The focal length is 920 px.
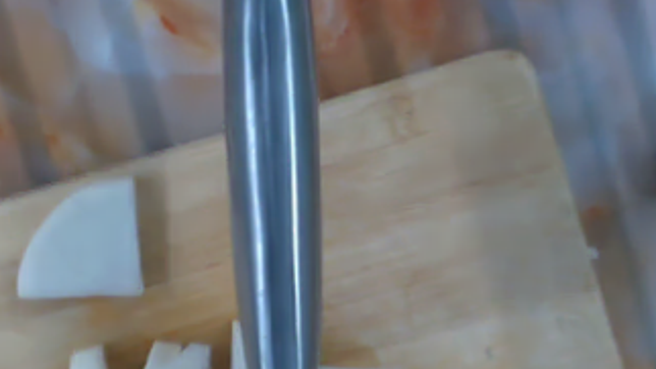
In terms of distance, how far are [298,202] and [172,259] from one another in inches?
5.30

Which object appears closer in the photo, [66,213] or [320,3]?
[66,213]

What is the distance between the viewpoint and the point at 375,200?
0.950ft

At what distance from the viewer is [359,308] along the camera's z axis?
28.9cm

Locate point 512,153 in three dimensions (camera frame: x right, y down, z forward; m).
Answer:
(0.057, -0.009, 0.290)

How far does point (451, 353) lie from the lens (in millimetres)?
289

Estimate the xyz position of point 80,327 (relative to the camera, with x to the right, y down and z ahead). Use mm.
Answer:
(-79, 46, 290)

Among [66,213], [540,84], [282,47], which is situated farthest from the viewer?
[540,84]

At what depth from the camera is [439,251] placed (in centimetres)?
28.9

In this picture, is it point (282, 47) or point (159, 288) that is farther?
point (159, 288)

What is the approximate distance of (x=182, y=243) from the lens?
290 millimetres

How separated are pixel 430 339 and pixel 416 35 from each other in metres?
0.099

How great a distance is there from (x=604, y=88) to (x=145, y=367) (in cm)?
17.4

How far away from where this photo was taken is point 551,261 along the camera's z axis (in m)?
0.289

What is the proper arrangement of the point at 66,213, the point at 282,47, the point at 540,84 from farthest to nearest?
the point at 540,84
the point at 66,213
the point at 282,47

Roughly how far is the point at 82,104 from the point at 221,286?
78 mm

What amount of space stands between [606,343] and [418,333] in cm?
5.8

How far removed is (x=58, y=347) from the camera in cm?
29.0

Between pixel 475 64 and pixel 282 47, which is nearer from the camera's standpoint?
pixel 282 47

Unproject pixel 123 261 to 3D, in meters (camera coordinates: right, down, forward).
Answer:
(-0.064, 0.024, 0.283)

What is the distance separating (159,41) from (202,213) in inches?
2.40

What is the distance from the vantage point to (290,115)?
162 millimetres

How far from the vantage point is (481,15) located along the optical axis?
30.7 cm
